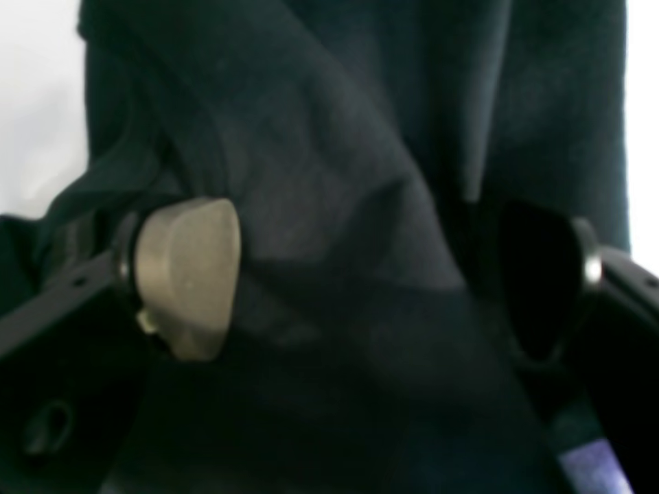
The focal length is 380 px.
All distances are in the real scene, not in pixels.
Give an estimate of the distance between pixel x=561, y=335 and pixel x=71, y=283.
Answer: 89 mm
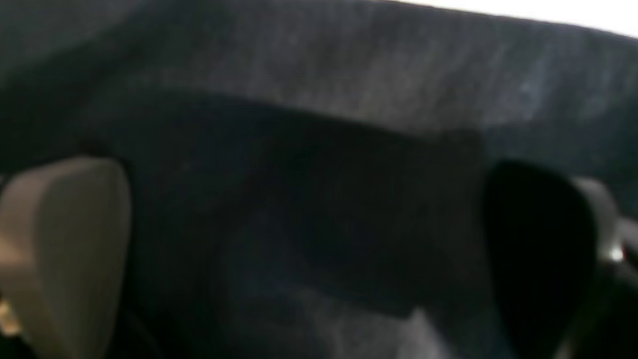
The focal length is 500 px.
Give an estimate of the distance between pixel x=74, y=305 and pixel x=83, y=285.
Answer: 4 mm
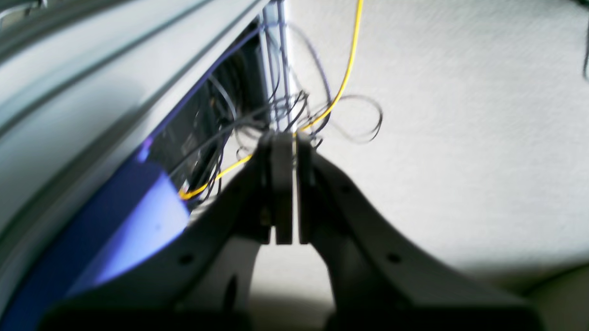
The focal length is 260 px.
Give an estimate of the distance between pixel x=540, y=187 and pixel x=320, y=96.
Answer: 705 mm
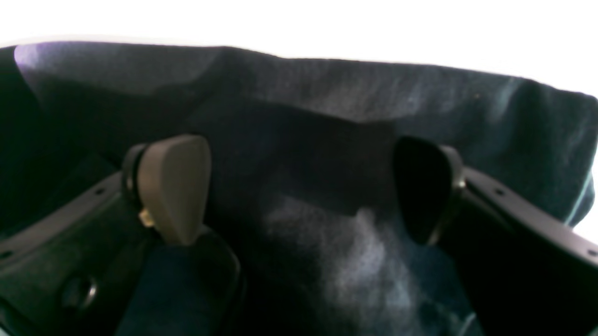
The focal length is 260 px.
Give an estimate of the distance between pixel x=231, y=23 and pixel x=264, y=156.
Answer: 63 mm
